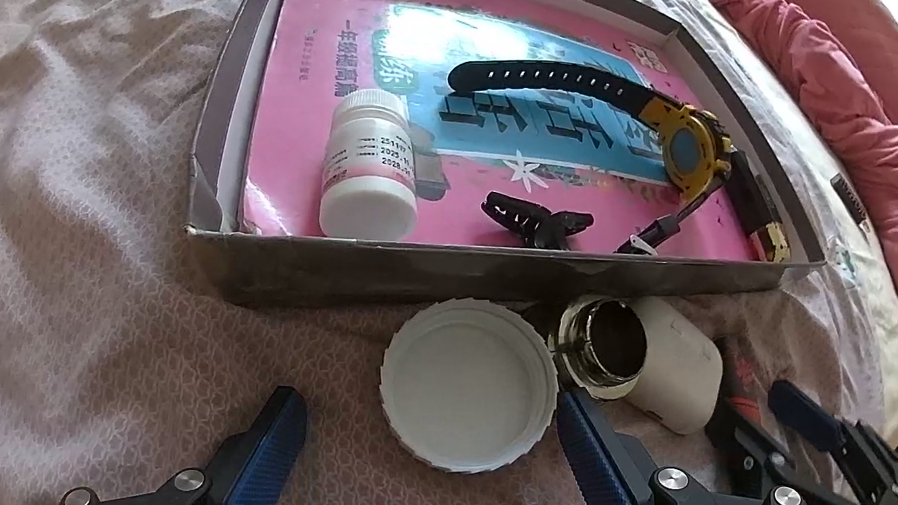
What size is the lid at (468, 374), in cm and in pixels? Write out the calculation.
True span ≈ 4.9 cm
Edge pixels: (468, 299), (468, 472)
Apparent span = 472 − 299 = 173 px
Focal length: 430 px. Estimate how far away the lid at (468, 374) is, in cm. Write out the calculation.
Depth = focal length × true span ÷ apparent span = 430 × 4.9 ÷ 173 = 12.2 cm
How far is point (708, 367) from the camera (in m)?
0.15
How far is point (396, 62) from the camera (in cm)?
17.3
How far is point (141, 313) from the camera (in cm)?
9.0
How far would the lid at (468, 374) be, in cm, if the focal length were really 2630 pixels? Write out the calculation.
Depth = focal length × true span ÷ apparent span = 2630 × 4.9 ÷ 173 = 74.5 cm
